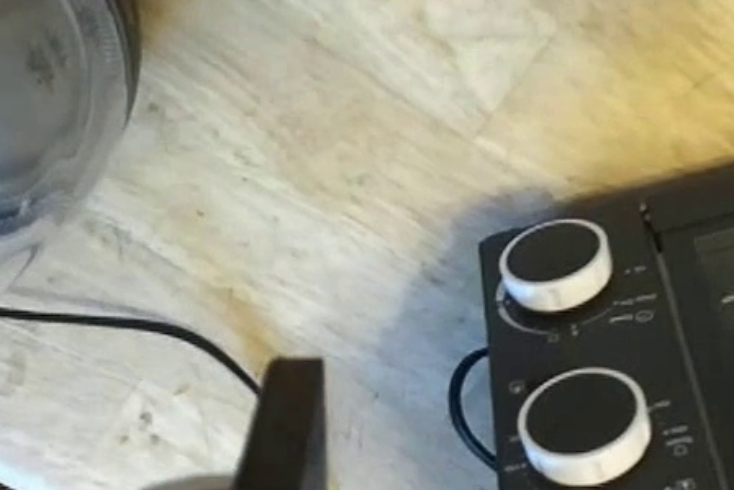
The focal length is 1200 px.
### check: width of the bottom knob at (557, 263) < 3 centimeters? Return JSON.
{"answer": false}

### Which of these is closer to the viewer: the bottom knob at (557, 263) or the top knob at (584, 428)? Return JSON.
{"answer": "top knob"}

